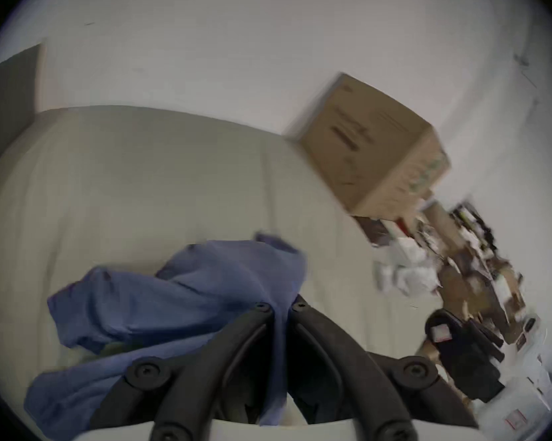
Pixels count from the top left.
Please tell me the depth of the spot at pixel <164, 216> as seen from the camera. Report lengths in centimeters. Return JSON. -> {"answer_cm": 36.8}
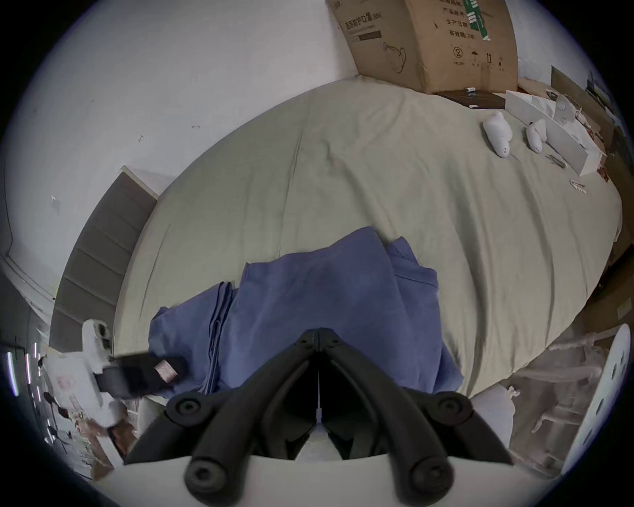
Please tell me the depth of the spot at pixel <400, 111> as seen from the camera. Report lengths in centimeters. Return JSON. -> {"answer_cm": 31.8}
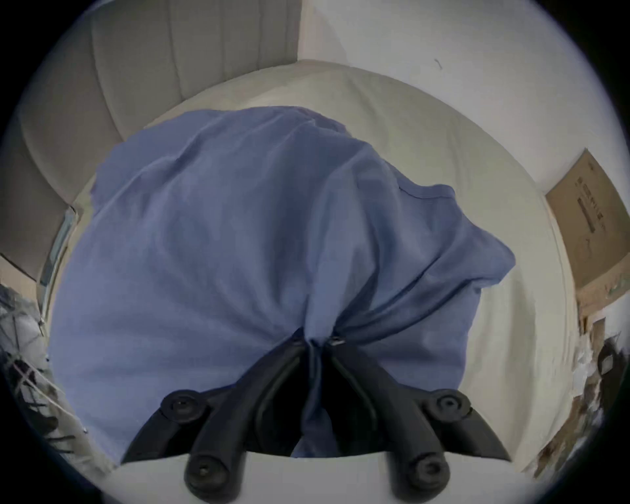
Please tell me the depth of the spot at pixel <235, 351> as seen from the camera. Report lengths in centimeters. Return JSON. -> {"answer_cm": 12.8}
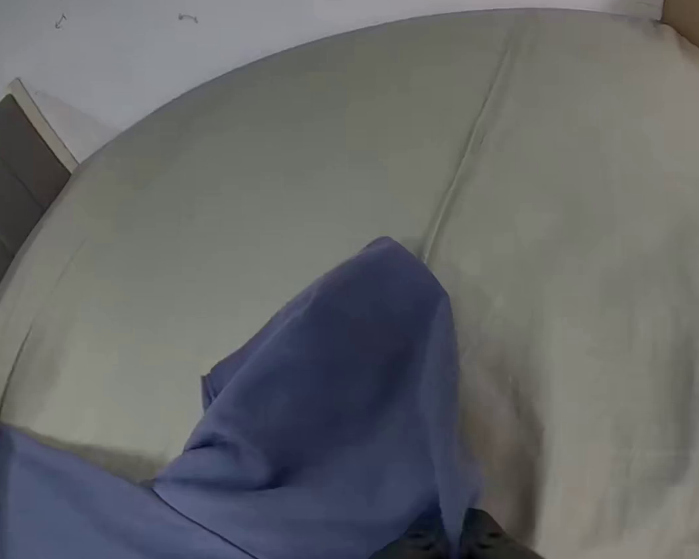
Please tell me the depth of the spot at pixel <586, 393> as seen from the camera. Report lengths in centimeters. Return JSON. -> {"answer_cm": 12.6}
